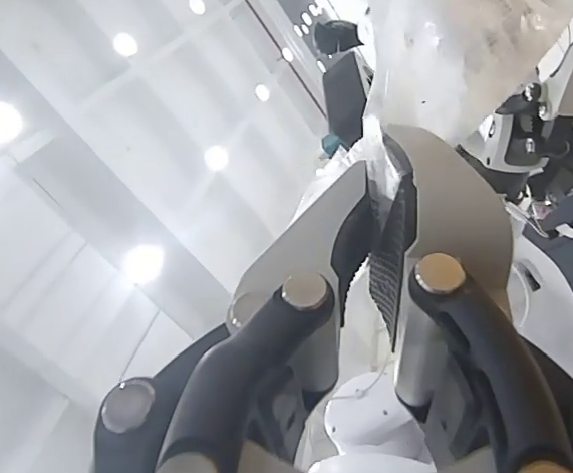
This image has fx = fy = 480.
Of pixel <279, 103> and pixel <430, 343>, which one is farther from the camera? Reply in plain English.
The more distant is pixel <279, 103>.
Can you see whether pixel <525, 448> or pixel <13, 11> is farther from the camera? Reply in plain English.
I'd go with pixel <13, 11>.
Is pixel <205, 22> less than 3.8m from the camera? (Y/N)
N
Please report the distance between the lens and pixel <245, 343>. Reply in plain English.
Somewhere near 0.08m.
pixel <145, 318> further than 3m from cam
(Y/N)
Y
